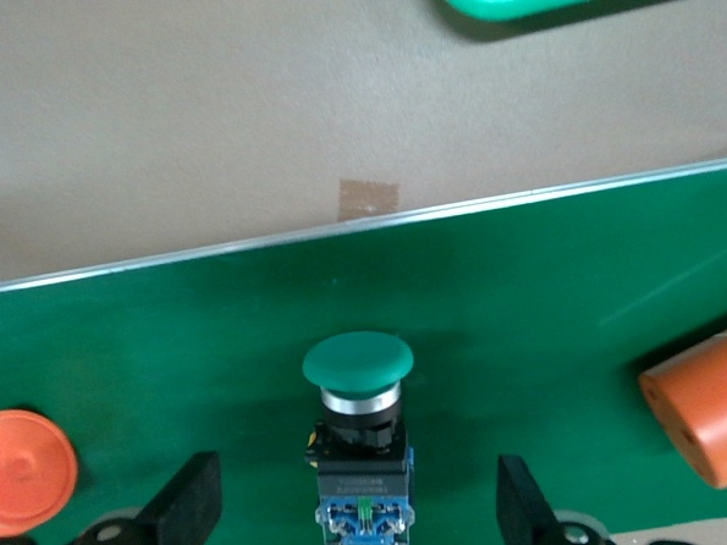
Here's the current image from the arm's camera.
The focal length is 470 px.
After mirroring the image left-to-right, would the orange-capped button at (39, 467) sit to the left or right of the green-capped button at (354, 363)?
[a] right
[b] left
a
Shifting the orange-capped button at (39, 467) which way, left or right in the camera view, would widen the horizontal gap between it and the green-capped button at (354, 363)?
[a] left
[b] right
a
